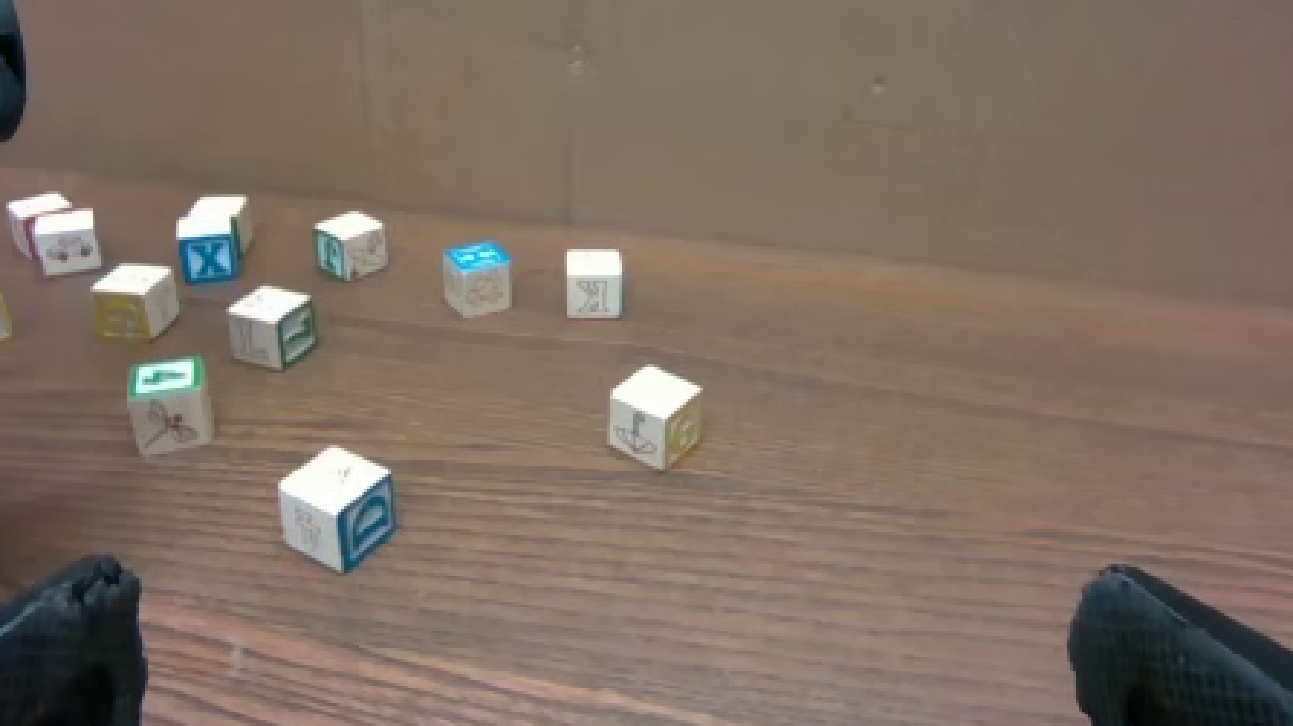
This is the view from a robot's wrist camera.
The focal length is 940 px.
**Question:** Does the block near column 336, row 504 have a width larger than 9 cm? Return JSON.
**Answer:** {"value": false}

**Question:** What displacement of the block near column 336, row 504, in camera-frame left/right, up/down and forward/back, would make it coincide with the pale cube near column 169, row 397? [centimetres] Count right and down and forward as positive. Return JSON.
**Answer:** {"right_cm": -9.1, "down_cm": -3.0, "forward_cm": 6.1}

